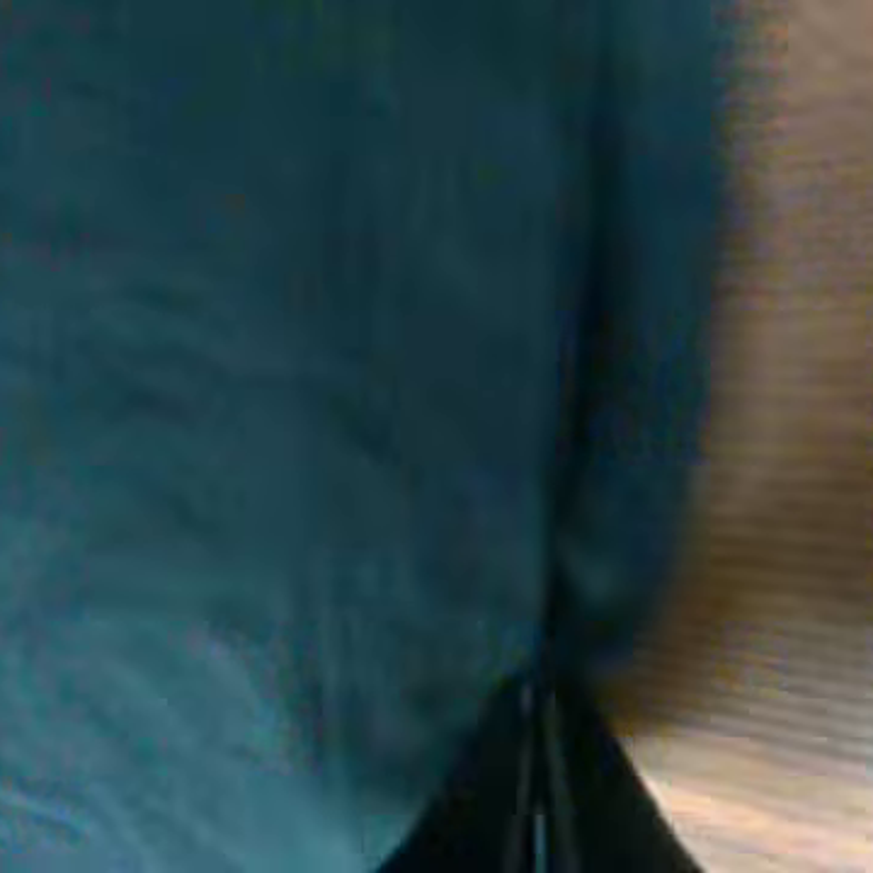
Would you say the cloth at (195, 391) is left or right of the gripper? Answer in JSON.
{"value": "left"}
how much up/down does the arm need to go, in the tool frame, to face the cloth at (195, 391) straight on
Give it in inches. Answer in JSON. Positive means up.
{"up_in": 1.3}
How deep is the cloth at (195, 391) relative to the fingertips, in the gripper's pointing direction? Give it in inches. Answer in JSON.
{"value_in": 1.1}
